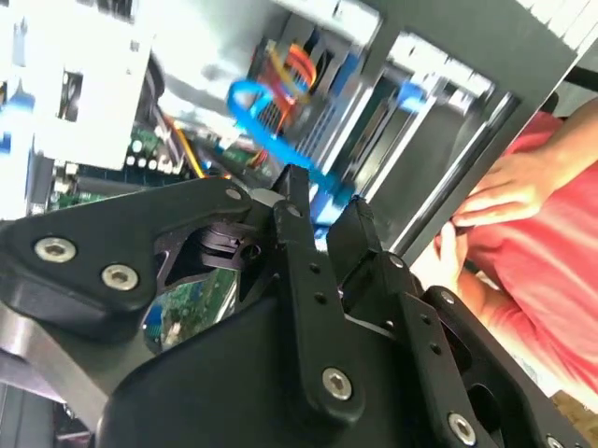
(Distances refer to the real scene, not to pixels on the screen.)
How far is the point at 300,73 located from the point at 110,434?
23.2cm

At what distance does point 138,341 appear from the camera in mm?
68

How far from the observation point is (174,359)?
0.203 feet

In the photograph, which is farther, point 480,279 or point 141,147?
point 480,279

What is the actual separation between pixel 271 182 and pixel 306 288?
0.23 metres

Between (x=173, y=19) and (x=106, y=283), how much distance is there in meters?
0.28

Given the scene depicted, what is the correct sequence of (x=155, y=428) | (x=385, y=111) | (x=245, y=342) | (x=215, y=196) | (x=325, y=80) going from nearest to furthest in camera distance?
(x=155, y=428)
(x=245, y=342)
(x=215, y=196)
(x=385, y=111)
(x=325, y=80)

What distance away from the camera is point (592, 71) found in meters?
0.78

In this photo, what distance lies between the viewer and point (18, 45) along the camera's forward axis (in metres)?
0.13

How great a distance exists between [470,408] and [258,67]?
173mm

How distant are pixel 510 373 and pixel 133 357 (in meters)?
0.09

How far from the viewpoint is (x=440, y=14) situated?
166mm

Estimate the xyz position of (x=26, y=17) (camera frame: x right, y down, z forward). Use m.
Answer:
(-0.091, -0.069, 0.123)

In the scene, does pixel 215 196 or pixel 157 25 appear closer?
pixel 215 196

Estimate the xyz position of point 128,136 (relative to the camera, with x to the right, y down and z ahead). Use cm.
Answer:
(-7.3, -3.7, 16.0)

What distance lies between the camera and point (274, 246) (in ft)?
0.34

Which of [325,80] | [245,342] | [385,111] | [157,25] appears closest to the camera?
[245,342]

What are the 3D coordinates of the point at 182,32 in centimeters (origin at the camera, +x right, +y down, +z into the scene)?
(-9.0, -14.9, 28.7)

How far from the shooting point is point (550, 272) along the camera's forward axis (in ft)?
2.23

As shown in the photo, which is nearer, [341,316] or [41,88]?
[341,316]

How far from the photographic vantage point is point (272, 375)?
68 millimetres

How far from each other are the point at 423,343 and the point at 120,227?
71 millimetres

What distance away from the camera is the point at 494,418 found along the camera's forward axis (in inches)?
3.48
